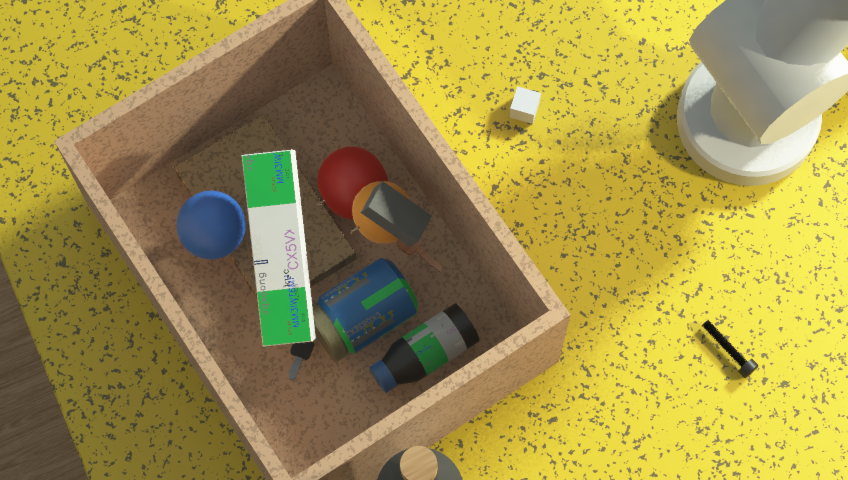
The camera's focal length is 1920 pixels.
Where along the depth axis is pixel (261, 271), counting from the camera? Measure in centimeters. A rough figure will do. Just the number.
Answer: 179
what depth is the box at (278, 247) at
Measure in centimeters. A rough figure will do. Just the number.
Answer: 178
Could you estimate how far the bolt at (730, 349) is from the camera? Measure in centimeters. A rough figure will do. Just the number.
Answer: 186
